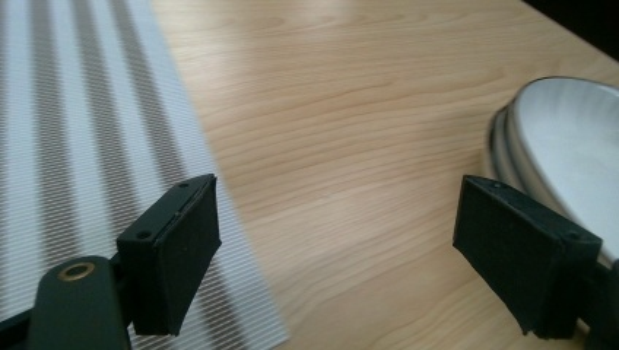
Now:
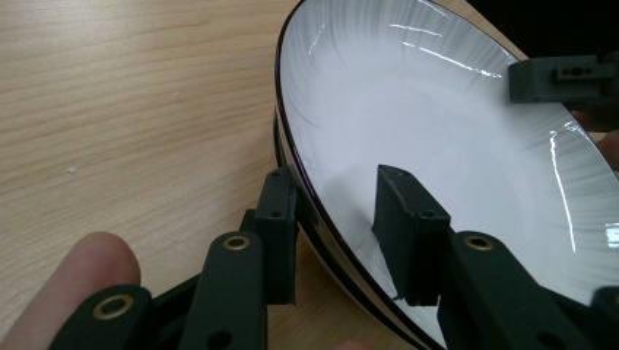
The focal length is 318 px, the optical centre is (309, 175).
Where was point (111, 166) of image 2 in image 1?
[350, 195]
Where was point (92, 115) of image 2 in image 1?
[330, 154]
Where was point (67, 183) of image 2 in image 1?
[324, 204]
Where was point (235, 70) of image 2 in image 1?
[421, 123]
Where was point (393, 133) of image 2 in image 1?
[588, 184]
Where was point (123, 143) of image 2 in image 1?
[354, 177]
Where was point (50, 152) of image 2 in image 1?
[309, 180]
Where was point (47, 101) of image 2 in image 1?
[300, 142]
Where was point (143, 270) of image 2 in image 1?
[389, 281]
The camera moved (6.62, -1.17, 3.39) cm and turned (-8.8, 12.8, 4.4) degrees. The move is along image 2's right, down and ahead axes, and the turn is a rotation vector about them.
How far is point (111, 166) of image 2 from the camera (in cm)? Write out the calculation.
In image 1: (350, 195)
Lens distortion: small
Without the rotation = (350, 195) rotated by (8.8, -12.8, -4.4) degrees = (278, 145)
Disparity in x = 278 - 111 = 167 px
Pixels from centre = 278 - 309 = -31 px
Depth = (focal length * move right - pixels from centre * move ahead) / disparity = (318 * 6.62 - (-31) * 3.39) / 167 = (2105.16 - (-105.09)) / 167 = 2210.25 / 167 = 13.2 cm
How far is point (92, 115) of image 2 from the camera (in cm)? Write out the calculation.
In image 1: (330, 154)
Lens distortion: small
Without the rotation = (330, 154) rotated by (8.8, -12.8, -4.4) degrees = (254, 105)
Disparity in x = 254 - 92 = 162 px
Pixels from centre = 254 - 309 = -55 px
Depth = (focal length * move right - pixels from centre * move ahead) / disparity = (318 * 6.62 - (-55) * 3.39) / 162 = (2105.16 - (-186.45)) / 162 = 2291.61 / 162 = 14.1 cm
